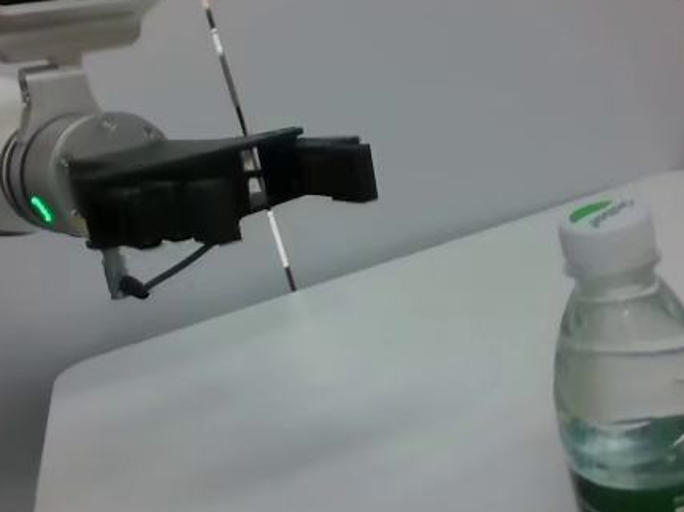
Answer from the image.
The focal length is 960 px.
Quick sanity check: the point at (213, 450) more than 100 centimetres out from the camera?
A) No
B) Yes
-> A) No
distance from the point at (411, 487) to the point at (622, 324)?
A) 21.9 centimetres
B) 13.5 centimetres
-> A) 21.9 centimetres
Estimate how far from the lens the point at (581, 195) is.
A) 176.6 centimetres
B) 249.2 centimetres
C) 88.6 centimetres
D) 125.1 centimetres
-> C) 88.6 centimetres
